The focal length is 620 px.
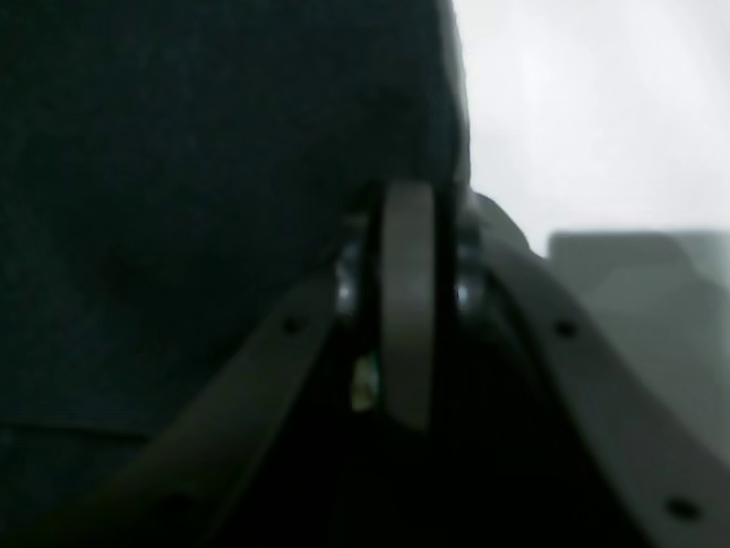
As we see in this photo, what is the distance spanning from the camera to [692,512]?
0.177ft

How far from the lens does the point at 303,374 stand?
78 millimetres

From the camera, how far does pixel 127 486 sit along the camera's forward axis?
6.3 centimetres

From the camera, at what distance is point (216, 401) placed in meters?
0.07

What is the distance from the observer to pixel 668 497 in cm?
5.5

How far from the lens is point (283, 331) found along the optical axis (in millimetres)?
89

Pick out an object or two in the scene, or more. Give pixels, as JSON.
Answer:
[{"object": "sleeve", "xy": [95, 160]}]
